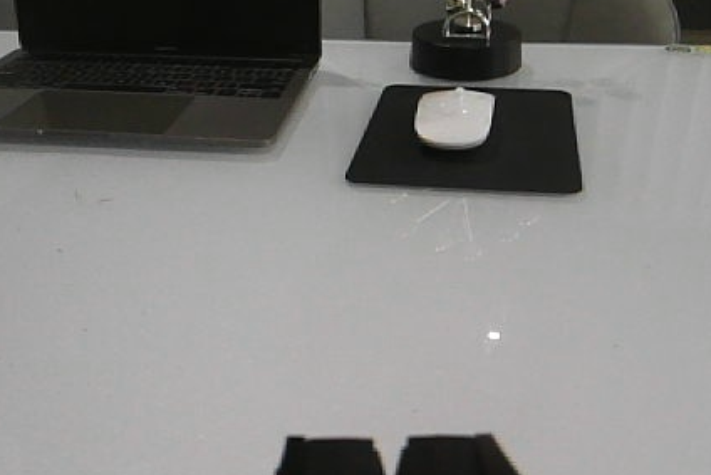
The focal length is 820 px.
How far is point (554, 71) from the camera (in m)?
0.78
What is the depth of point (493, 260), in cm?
48.6
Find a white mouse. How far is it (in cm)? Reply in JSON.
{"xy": [455, 114], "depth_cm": 62.0}
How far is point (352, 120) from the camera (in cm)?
68.0
